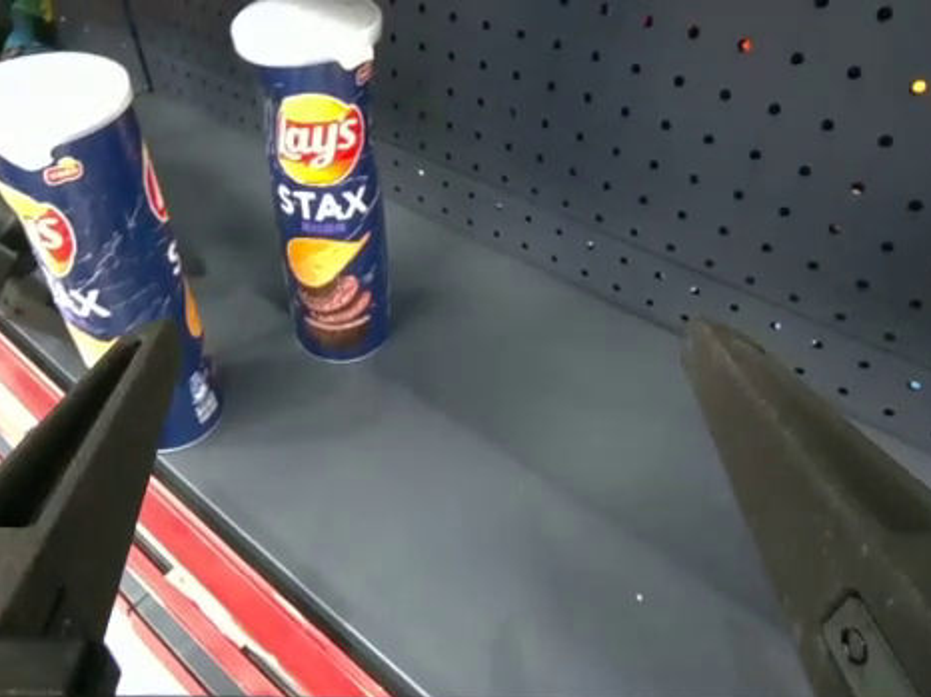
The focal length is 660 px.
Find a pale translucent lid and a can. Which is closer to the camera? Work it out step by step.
Pale translucent lid: at (290, 32), depth ≈ 28.0 cm
Can: at (36, 112), depth ≈ 22.6 cm
Compare the depths: 22.6 < 28.0
Closer: can
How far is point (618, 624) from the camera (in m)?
0.312
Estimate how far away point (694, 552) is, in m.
0.335
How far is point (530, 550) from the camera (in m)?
0.338
